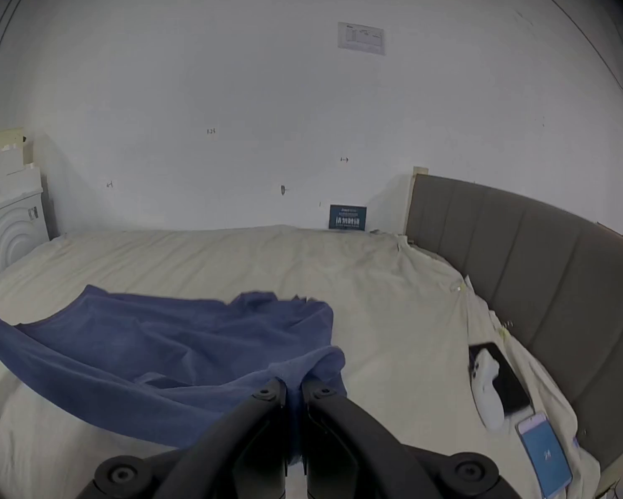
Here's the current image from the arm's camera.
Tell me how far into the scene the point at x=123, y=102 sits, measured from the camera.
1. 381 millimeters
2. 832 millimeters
2

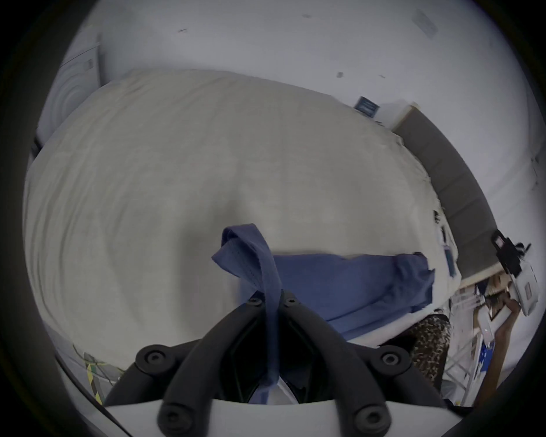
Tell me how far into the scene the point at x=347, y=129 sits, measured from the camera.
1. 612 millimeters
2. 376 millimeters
1

